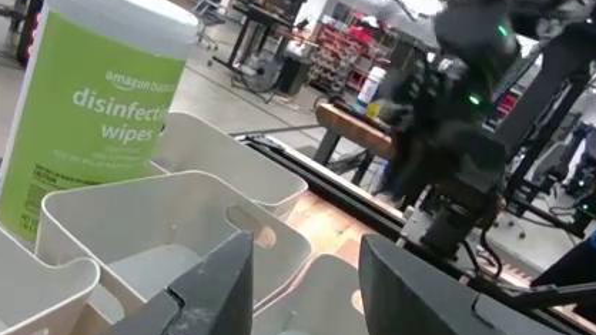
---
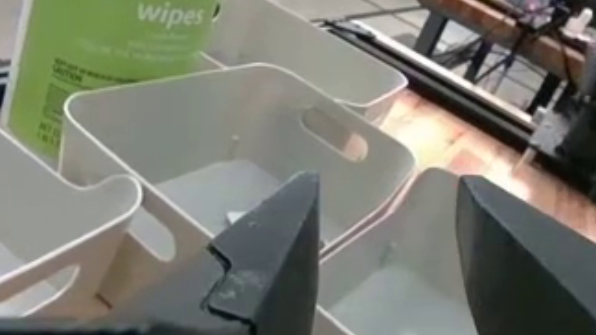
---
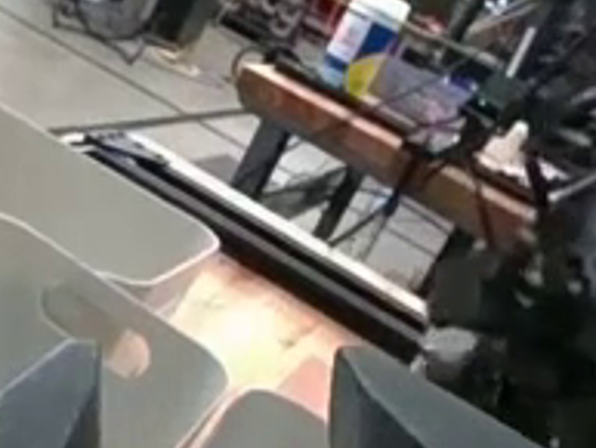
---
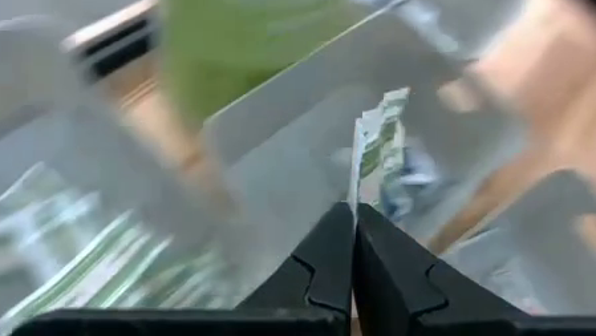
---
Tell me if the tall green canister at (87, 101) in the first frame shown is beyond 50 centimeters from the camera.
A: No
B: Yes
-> A
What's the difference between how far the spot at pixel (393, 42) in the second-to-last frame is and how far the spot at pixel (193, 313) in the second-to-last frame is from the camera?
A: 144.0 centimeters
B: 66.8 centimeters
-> A
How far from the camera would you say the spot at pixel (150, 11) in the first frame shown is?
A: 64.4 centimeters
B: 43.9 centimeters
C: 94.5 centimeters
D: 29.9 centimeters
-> D
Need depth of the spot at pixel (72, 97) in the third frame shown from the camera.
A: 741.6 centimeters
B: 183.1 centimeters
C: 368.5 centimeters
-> C
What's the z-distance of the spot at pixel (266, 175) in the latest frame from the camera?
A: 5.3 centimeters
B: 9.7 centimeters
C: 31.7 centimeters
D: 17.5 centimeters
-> C
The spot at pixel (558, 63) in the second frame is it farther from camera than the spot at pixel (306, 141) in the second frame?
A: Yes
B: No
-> A
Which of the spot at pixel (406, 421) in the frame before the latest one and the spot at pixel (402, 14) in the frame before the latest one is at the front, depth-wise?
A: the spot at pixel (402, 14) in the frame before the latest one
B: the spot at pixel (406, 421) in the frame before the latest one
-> B
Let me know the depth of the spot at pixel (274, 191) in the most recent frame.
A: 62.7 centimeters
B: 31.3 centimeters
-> B
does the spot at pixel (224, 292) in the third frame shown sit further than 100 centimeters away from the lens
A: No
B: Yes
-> A
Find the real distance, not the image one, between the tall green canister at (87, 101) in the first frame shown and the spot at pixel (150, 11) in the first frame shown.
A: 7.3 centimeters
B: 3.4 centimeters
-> A
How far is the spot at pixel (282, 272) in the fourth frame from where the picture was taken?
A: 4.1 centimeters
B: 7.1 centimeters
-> B
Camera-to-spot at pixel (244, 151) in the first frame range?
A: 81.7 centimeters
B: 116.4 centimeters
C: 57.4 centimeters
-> C
